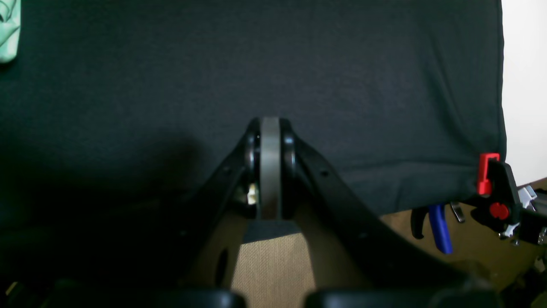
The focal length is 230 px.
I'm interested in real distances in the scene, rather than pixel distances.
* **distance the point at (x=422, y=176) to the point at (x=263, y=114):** 21.1 centimetres
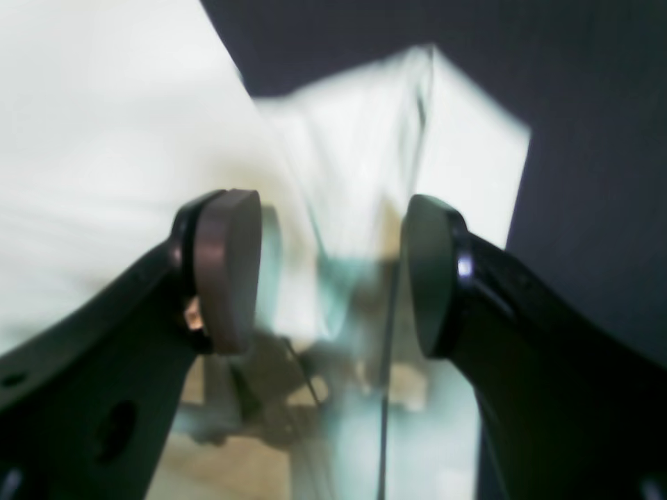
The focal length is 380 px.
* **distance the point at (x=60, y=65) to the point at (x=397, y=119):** 13.5 centimetres
